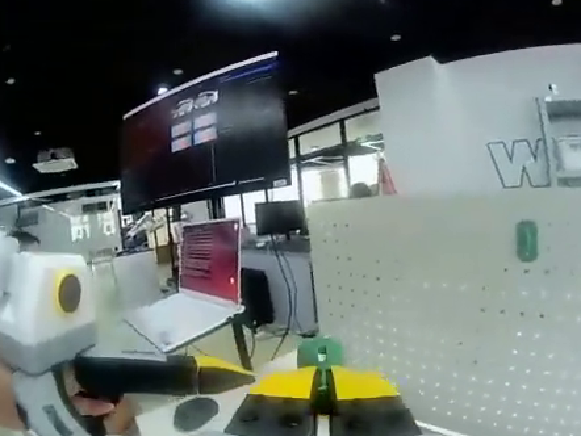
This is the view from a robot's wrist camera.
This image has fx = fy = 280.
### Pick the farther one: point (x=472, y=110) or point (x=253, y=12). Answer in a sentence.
It would be point (x=472, y=110).

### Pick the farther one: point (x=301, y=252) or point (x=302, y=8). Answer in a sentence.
It would be point (x=301, y=252).

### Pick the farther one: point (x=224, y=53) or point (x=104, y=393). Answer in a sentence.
It would be point (x=224, y=53).

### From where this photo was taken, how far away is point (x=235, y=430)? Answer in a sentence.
Point (x=235, y=430) sits about 0.06 m away.

